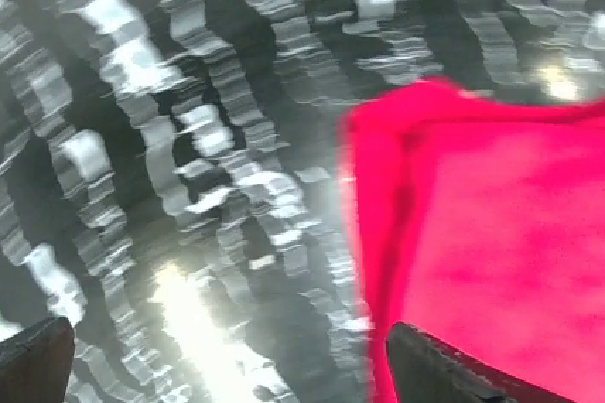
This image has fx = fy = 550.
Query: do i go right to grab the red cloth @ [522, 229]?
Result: yep
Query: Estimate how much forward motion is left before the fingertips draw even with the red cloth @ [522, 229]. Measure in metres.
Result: 0.123 m
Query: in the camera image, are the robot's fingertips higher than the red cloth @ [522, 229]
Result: nope
